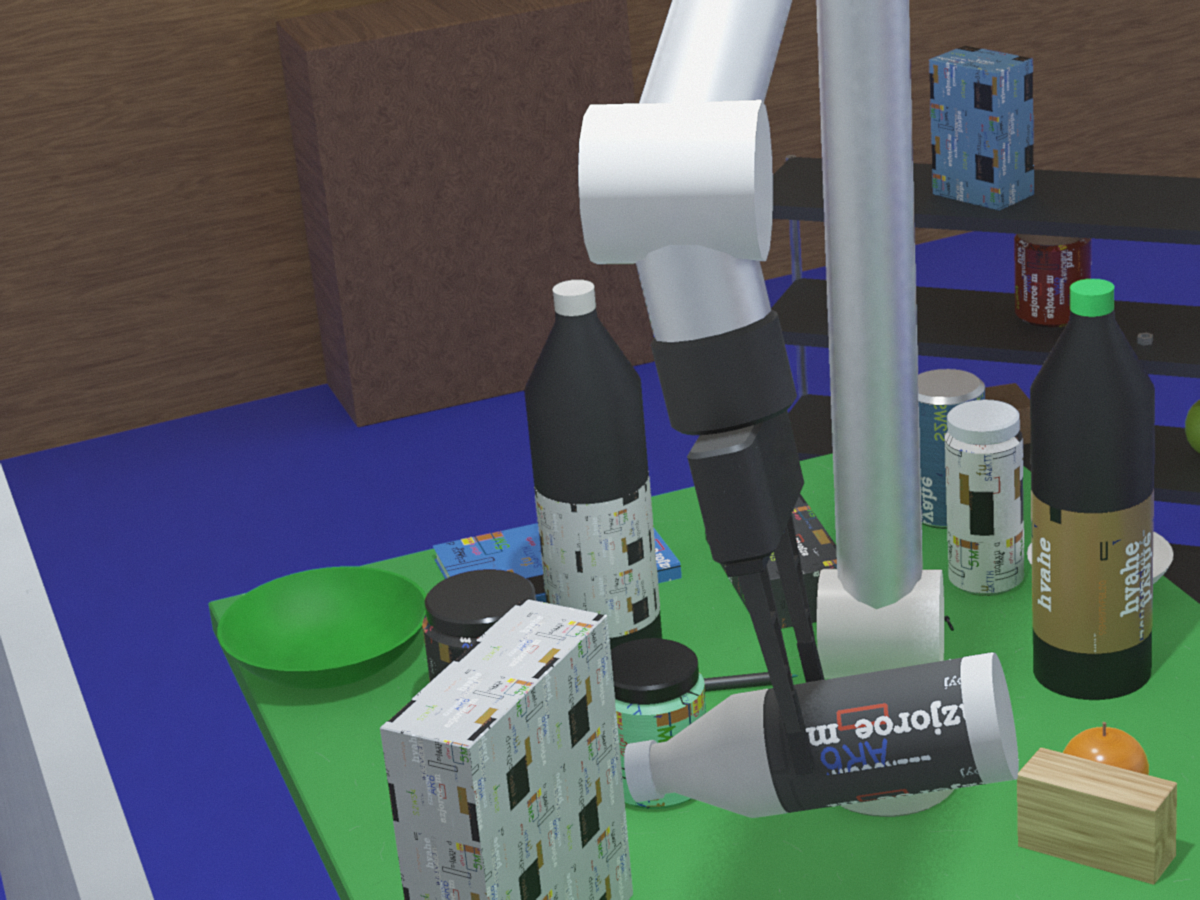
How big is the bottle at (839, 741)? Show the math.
Physical size ≈ 19.6 cm
Edge pixels: (626, 774), (1012, 715)
Apparent size = sqrt((1012 - 626)^2 + (774 - 715)^2) = 390 px
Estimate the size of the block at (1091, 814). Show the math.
Physical size ≈ 10.5 cm
Edge pixels: (1017, 795), (1175, 836)
Apparent size = sqrt((1175 - 1017)^2 + (836 - 795)^2) = 163 px
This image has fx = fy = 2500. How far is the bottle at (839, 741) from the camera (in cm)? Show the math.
Distance = focal length * physical size / apparent size = 2500 * 19.6 / 390 = 125.6 cm
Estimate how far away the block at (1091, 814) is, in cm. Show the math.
Distance = focal length * physical size / apparent size = 2500 * 10.5 / 163 = 161.0 cm
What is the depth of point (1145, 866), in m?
1.636
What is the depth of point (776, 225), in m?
4.891
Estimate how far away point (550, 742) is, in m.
1.543
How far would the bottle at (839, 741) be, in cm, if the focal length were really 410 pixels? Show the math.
Distance = focal length * physical size / apparent size = 410 * 19.6 / 390 = 20.6 cm
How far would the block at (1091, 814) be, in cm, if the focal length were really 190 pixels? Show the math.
Distance = focal length * physical size / apparent size = 190 * 10.5 / 163 = 12.2 cm
